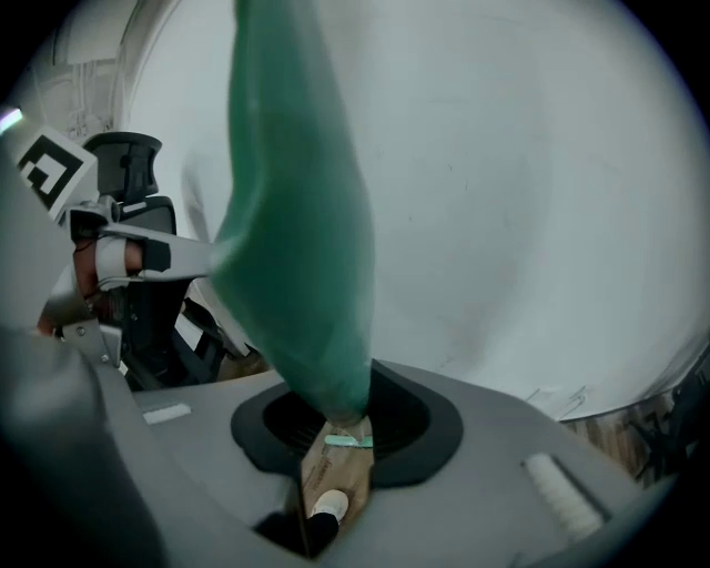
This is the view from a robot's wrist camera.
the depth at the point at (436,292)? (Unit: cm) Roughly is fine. about 28 cm
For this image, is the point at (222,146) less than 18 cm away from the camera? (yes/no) no
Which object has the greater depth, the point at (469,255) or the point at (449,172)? the point at (469,255)
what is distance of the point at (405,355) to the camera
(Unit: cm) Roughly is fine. about 40 cm
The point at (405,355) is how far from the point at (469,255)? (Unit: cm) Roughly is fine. about 30 cm
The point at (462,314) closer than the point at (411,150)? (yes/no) no
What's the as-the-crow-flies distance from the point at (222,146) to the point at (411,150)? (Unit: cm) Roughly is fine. about 44 cm
